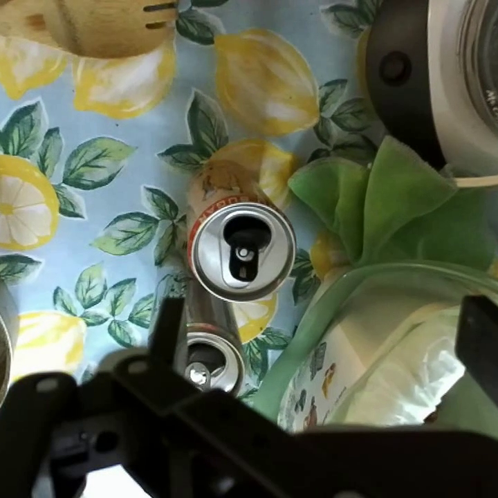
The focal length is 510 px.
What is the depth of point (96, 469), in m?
0.114
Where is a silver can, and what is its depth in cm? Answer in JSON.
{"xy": [241, 237], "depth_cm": 25.6}
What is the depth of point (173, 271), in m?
0.415
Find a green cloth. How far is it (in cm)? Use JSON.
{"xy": [397, 211], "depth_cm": 36.9}
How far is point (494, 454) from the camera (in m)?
0.089
